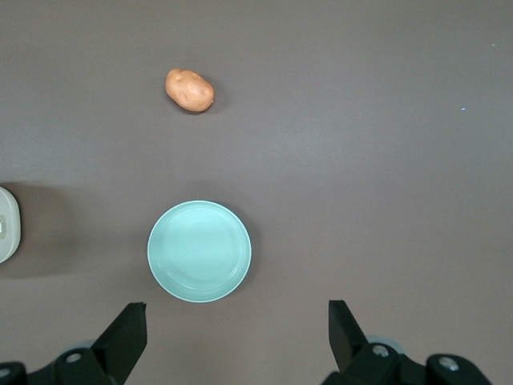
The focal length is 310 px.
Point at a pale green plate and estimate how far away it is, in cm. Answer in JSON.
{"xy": [199, 251], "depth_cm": 61.1}
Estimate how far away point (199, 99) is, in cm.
55.9
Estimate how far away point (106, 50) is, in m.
0.593
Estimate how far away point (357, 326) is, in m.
0.112
